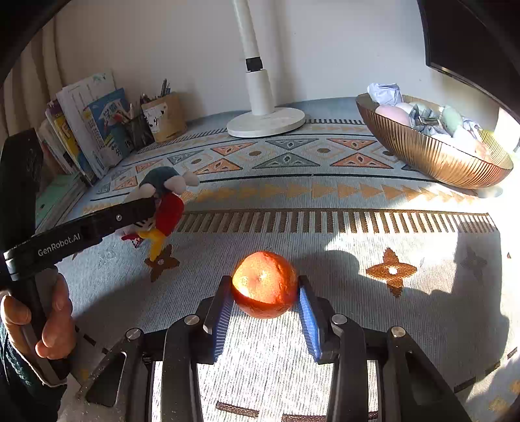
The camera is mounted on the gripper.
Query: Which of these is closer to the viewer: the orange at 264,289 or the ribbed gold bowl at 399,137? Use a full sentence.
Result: In this photo, of the orange at 264,289 and the ribbed gold bowl at 399,137, the one closer to the camera is the orange.
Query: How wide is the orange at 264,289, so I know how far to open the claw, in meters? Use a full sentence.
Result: From the image, the width of the orange at 264,289 is estimated at 0.036 meters.
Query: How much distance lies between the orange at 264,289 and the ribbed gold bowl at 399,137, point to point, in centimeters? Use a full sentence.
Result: In the real scene, the orange at 264,289 and the ribbed gold bowl at 399,137 are separated by 19.8 centimeters, point to point.
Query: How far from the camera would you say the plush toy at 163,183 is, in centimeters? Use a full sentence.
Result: Seen from the camera, the plush toy at 163,183 lies at a depth of 15.2 centimeters.
